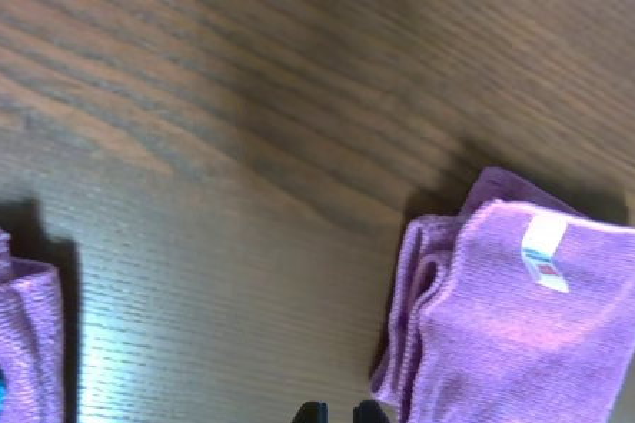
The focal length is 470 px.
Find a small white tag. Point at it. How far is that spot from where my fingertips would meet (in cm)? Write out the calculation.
Where the fingertips would meet: at (327, 422), depth ≈ 9.5 cm
Small white tag: at (547, 229), depth ≈ 22.5 cm
Forward = object depth − fingertip depth = 22.5 − 9.5 = 13.0 cm
Right of the fingertips ≈ 10.6 cm
Down from the fingertips ≈ -4.8 cm
Total distance = √(forward² + right² + down²) = √(13.0² + 10.6² + (-4.8)²) = 17.4 cm
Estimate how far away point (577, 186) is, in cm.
27.9
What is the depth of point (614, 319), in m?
0.253
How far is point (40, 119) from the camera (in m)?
0.184
